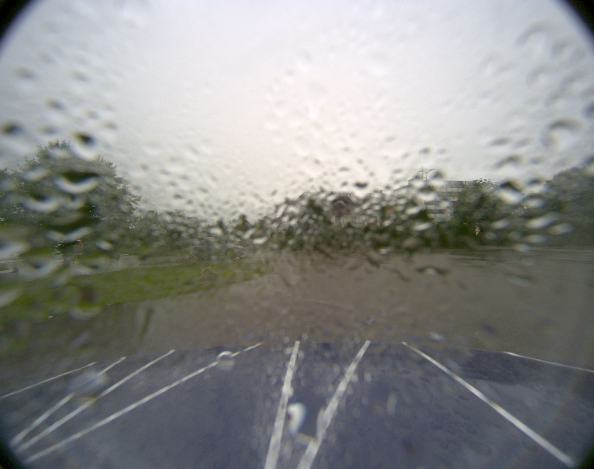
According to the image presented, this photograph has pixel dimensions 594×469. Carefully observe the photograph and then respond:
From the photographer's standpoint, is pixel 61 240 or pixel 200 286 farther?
pixel 61 240

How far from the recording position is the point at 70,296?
18.8 ft

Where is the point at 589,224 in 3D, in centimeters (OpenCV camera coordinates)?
(3324, -134, 2379)

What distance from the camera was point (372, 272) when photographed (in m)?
9.66

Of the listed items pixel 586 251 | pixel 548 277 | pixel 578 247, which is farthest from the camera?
pixel 586 251

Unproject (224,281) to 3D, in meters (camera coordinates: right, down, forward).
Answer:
(-2.93, 1.76, 8.32)

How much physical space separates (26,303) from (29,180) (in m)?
4.66

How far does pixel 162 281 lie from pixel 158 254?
75.1 ft

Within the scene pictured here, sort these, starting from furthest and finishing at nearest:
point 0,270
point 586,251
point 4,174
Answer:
point 586,251 → point 0,270 → point 4,174

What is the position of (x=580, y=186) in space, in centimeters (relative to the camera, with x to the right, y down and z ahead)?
(3969, -708, 2930)

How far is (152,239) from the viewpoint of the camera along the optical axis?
32938 mm

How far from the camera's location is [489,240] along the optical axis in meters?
26.5

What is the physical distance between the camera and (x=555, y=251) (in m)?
23.1

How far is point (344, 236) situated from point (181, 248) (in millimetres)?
25370

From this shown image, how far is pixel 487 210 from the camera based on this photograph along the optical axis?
2651 cm

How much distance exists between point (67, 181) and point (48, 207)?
105cm

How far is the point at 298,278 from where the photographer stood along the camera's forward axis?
27.6ft

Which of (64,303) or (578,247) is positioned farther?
(578,247)

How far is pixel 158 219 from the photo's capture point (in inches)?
1374

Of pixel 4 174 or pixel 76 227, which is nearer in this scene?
pixel 4 174

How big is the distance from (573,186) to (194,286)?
48.8 meters

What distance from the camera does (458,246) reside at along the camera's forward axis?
2300 cm

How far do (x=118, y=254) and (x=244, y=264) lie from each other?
6238 millimetres
